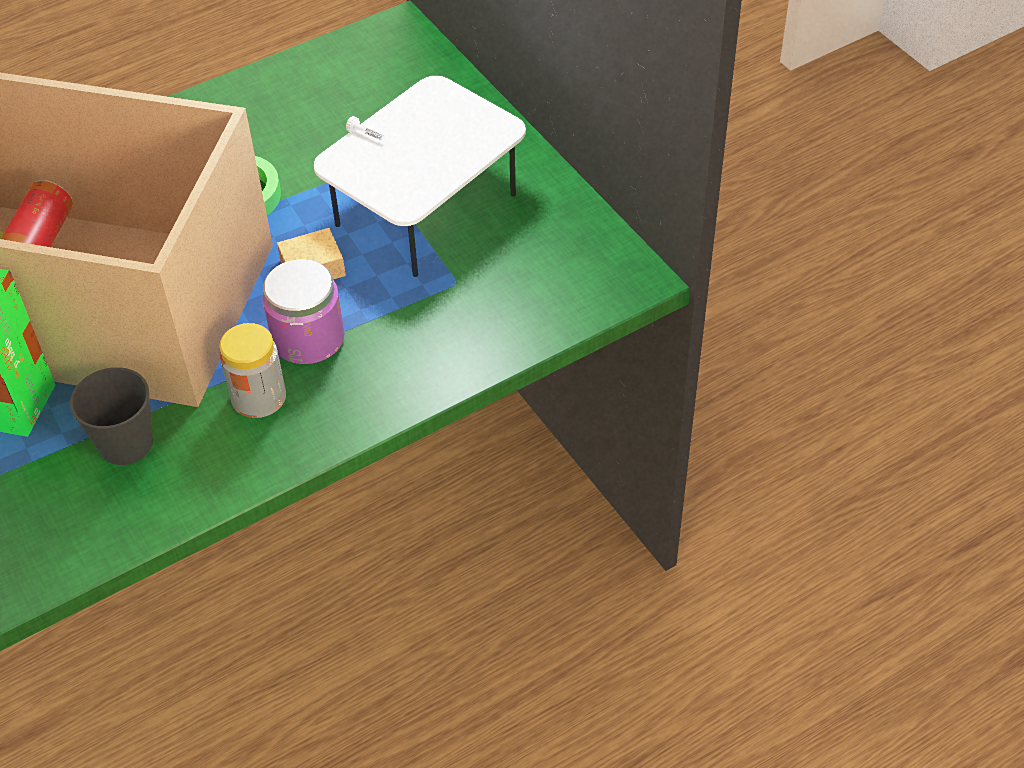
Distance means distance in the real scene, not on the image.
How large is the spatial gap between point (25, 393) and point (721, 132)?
0.810 meters

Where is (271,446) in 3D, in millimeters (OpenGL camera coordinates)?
(-266, -69, -1697)

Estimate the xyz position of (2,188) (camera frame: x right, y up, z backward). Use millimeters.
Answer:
(-635, 244, -1913)

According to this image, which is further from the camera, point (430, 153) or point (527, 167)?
point (527, 167)

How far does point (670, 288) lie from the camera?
6.019ft

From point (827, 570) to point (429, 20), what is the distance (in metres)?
0.997

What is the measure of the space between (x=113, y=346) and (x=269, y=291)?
18.0 cm

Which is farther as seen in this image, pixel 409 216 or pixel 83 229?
pixel 83 229

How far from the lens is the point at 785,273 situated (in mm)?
2686

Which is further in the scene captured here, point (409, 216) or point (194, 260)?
point (409, 216)

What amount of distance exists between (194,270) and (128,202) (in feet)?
0.901

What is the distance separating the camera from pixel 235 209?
1745mm

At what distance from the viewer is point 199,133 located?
175.6cm

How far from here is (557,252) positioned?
6.156ft

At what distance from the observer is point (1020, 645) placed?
7.263 ft

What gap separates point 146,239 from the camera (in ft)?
6.233

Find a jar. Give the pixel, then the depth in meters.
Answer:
(303,311), 1.700 meters

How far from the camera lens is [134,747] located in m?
2.141
